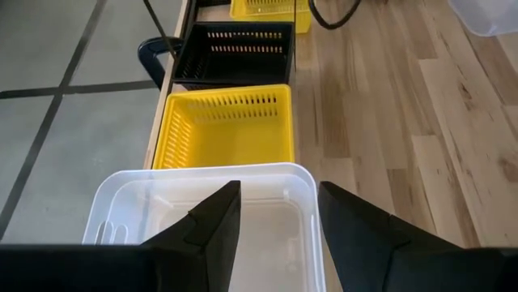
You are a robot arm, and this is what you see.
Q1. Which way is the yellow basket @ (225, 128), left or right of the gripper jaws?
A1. Left

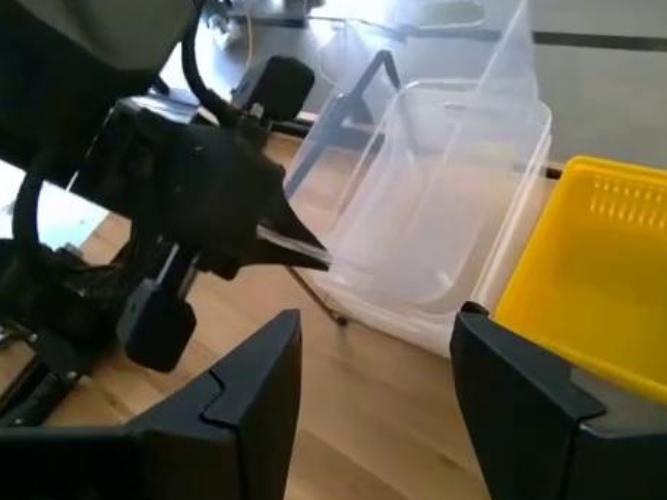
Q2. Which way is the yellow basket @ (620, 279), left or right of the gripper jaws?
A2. Right

